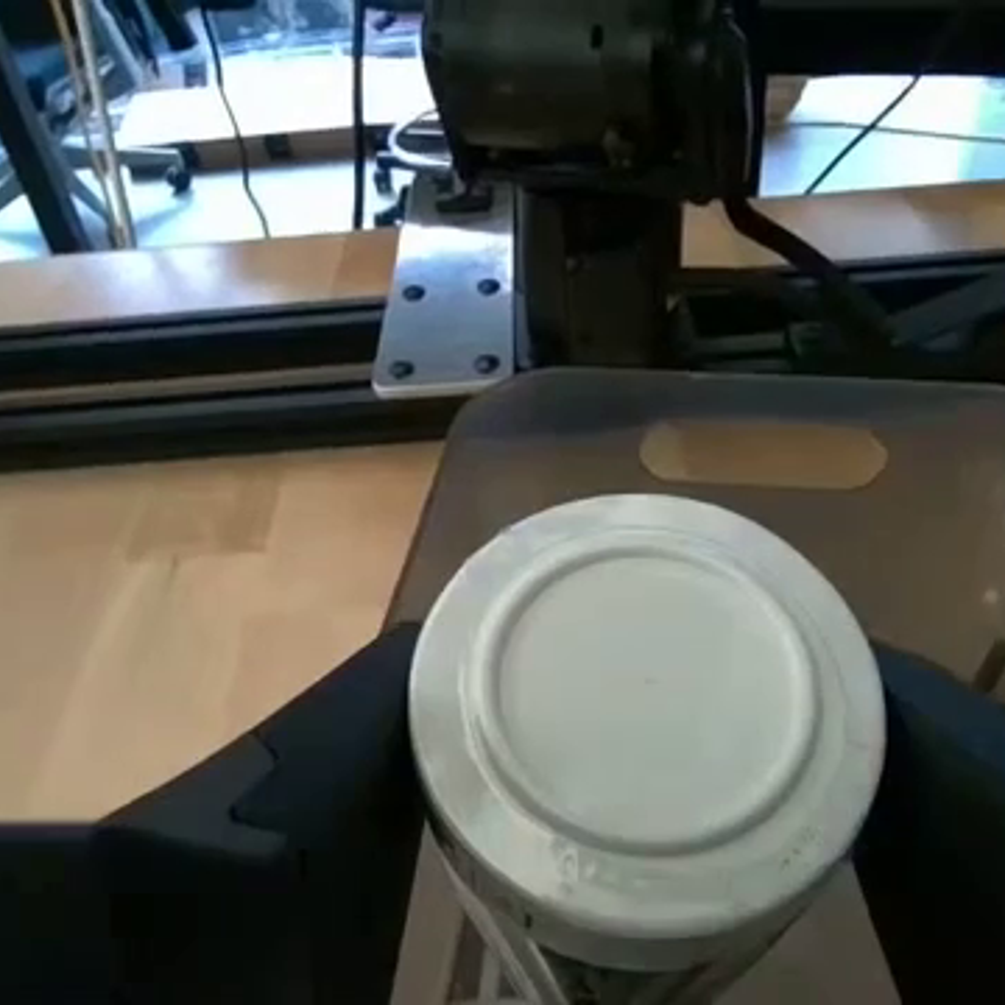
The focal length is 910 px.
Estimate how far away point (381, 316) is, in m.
0.345
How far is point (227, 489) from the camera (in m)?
0.309
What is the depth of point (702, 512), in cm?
9.2
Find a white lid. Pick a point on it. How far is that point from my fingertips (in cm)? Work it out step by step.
Where the fingertips would meet: at (603, 669), depth ≈ 11.0 cm
White lid: at (651, 696), depth ≈ 8.1 cm
Forward = object depth − fingertip depth = 8.1 − 11.0 = -2.9 cm
Right of the fingertips ≈ 0.2 cm
Down from the fingertips ≈ -0.2 cm
Total distance = √(forward² + right² + down²) = √((-2.9)² + 0.2² + (-0.2)²) = 2.9 cm
